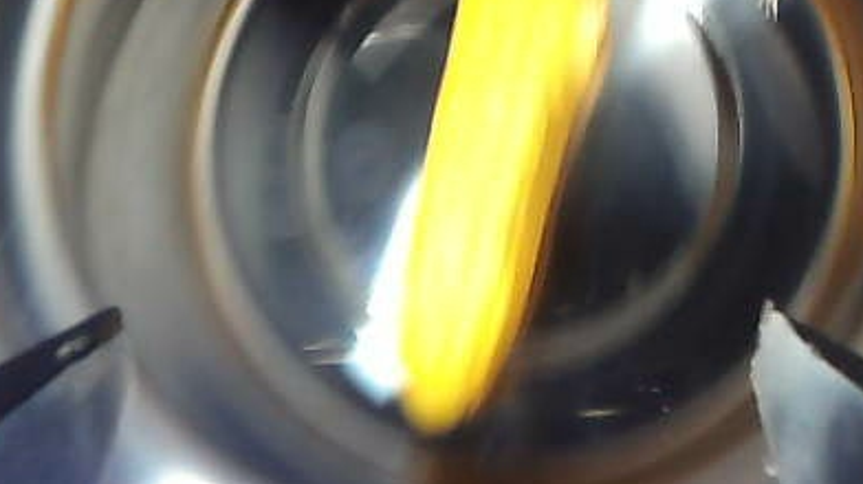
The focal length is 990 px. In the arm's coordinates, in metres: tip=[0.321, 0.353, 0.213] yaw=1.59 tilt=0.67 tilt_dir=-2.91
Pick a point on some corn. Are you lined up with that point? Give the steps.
Corn: at (505, 155)
Spot straight below the gripper: (532, 388)
Gap right in the image ≈ -0.002 m
Gap up in the image ≈ 0.054 m
Image right, in the arm's axes = (cos(yaw), sin(yaw)) = (cos(1.59), sin(1.59)) = (-0.019, 1.000)
Image up, in the arm's axes = (-sin(yaw), cos(yaw)) = (-1.000, -0.019)
Move = gap right * image right + gap up * image up = -0.002 * (-0.019, 1.000) + 0.054 * (-1.000, -0.019) = (-0.054, -0.003) m
Target = tip + move = (0.321, 0.353) + (-0.054, -0.003) = (0.267, 0.350) m
Distance to move = sqrt((-0.054)^2 + (-0.003)^2) = 0.054 m
Lined up (within 0.02 m)? 0.054 >= 0.02, so no
